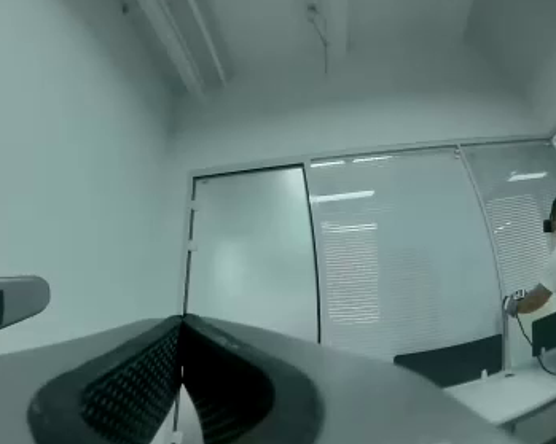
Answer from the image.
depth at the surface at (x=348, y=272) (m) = 1.62
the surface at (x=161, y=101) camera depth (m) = 1.94
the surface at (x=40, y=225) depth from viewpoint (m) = 0.70
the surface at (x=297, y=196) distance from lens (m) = 1.81
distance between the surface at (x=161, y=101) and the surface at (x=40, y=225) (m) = 1.75
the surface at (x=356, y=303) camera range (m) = 1.56
